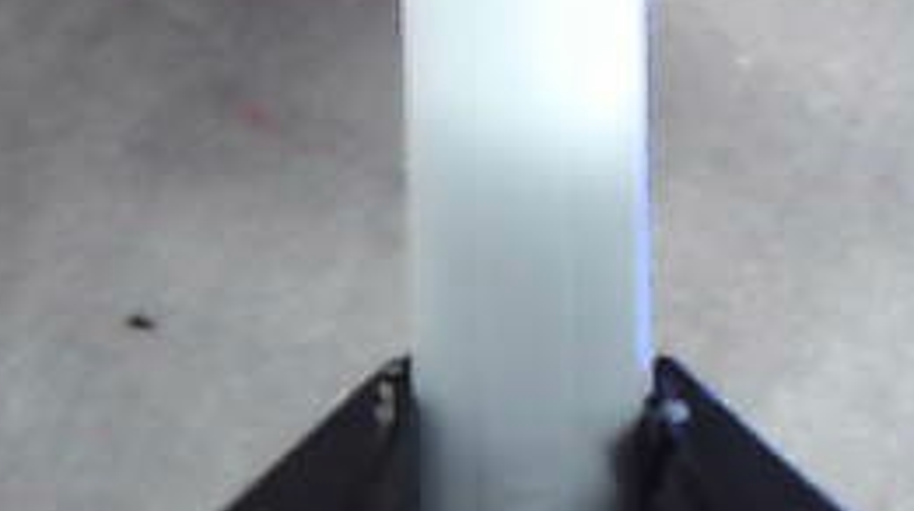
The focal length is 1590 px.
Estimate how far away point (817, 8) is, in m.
0.272
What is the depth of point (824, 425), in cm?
26.8
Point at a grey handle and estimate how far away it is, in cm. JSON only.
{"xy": [513, 57], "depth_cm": 11.3}
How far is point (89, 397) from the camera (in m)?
0.290
